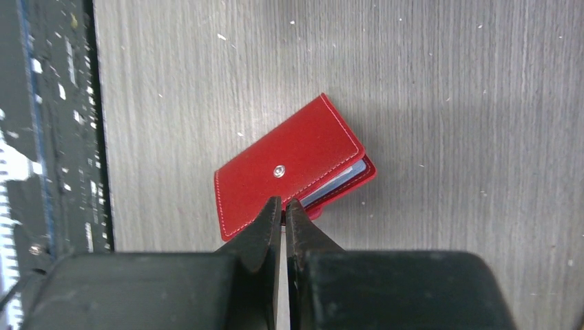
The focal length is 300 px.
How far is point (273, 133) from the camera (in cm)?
21.0
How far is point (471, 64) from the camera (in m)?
0.206
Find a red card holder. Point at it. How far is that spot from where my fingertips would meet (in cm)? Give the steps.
Where the fingertips would meet: pixel (282, 204), depth ≈ 14.9 cm
Red card holder: pixel (303, 155), depth ≈ 18.6 cm
Ahead = object depth − fingertip depth = 18.6 − 14.9 = 3.7 cm
Right of the fingertips ≈ 1.2 cm
Down from the fingertips ≈ -2.7 cm
Total distance = √(ahead² + right² + down²) = √(3.7² + 1.2² + (-2.7)²) = 4.7 cm
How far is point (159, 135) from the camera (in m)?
0.256
